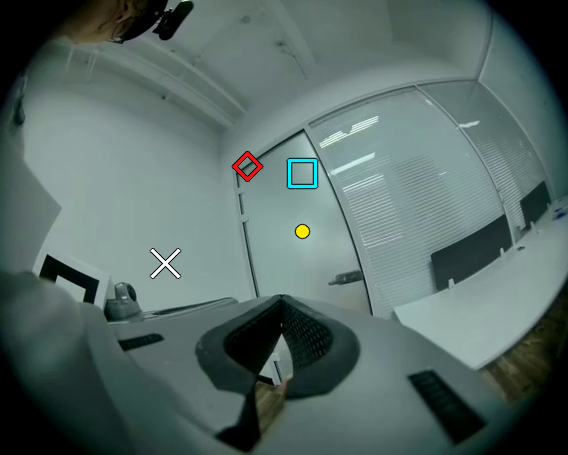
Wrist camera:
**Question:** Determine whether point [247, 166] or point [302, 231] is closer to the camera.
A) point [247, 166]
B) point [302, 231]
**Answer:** B)

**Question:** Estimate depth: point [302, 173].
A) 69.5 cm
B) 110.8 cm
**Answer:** B)

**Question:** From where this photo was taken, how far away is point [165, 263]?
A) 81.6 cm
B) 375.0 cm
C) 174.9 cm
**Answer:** A)

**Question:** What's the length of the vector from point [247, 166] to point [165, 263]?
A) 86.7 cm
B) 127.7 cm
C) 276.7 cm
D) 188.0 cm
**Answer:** B)

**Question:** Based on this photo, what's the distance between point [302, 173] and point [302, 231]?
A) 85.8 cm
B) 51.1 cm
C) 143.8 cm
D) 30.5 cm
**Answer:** B)

